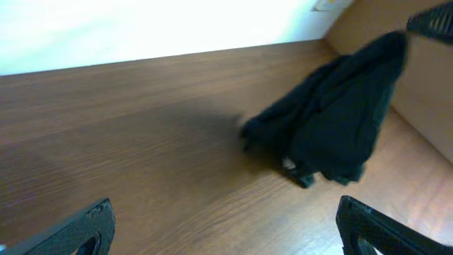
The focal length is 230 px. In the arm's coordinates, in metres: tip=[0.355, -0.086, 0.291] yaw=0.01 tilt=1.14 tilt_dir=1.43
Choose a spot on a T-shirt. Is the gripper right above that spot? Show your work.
T-shirt: pixel (333, 127)
Where the gripper would land: below the picture
Error right in the picture ≈ 0.211 m
Error up in the picture ≈ 0.185 m
Picture right, in the arm's axes = (cos(yaw), sin(yaw)) = (cos(0.01), sin(0.01)) = (1.000, 0.010)
Picture up, in the arm's axes = (-sin(yaw), cos(yaw)) = (-0.010, 1.000)
Move = error right × picture right + error up × picture up = 0.211 × (1.000, 0.010) + 0.185 × (-0.010, 1.000) = (0.209, 0.187) m
Goal = tip + move = (0.355, -0.086) + (0.209, 0.187) = (0.564, 0.101) m
Distance to move = √(0.209² + 0.187²) = 0.280 m
Lined up (within 0.02 m)? 0.280 ≥ 0.02, so no
